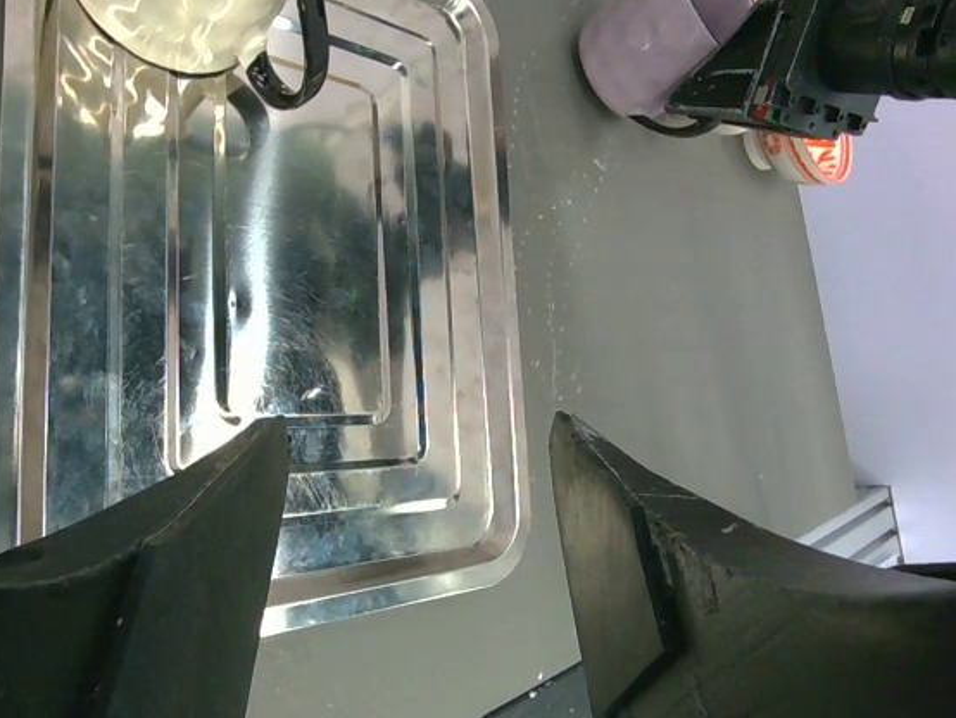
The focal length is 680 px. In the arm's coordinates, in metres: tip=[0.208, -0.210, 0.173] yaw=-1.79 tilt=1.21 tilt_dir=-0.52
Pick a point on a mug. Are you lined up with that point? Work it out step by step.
Mug: pixel (660, 37)
Going straight down, the gripper lands at: (180, 465)
Offset right in the image ≈ 0.245 m
Offset up in the image ≈ 0.265 m
Image right, in the arm's axes = (cos(yaw), sin(yaw)) = (cos(-1.79), sin(-1.79)) = (-0.217, -0.976)
Image up, in the arm's axes = (-sin(yaw), cos(yaw)) = (0.976, -0.217)
Move = offset right * image right + offset up * image up = 0.245 * (-0.217, -0.976) + 0.265 * (0.976, -0.217) = (0.205, -0.297) m
Target = tip + move = (0.208, -0.210) + (0.205, -0.297) = (0.413, -0.507) m
Distance to move = sqrt(0.205^2 + (-0.297)^2) = 0.361 m
Lined up (within 0.02 m)? 0.361 >= 0.02, so no
